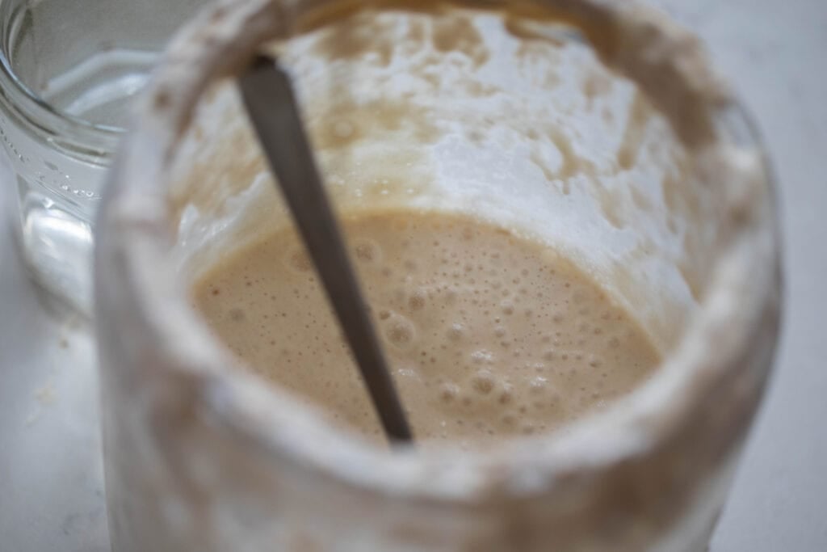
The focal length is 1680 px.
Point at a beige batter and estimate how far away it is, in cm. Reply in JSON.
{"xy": [433, 326], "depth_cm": 32.9}
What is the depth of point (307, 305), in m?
0.328
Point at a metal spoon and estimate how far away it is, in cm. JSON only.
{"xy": [319, 228], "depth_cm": 26.6}
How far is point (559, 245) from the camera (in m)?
0.344
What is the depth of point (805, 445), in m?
0.372
